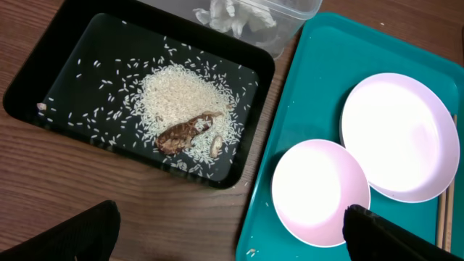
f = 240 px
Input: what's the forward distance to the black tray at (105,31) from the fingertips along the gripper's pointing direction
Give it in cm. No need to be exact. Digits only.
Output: 27
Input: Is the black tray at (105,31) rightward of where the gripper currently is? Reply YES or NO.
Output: NO
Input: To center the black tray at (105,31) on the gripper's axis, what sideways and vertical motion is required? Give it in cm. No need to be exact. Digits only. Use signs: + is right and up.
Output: -17, 5
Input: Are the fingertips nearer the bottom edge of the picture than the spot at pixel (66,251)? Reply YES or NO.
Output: NO
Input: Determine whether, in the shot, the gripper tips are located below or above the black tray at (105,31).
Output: below
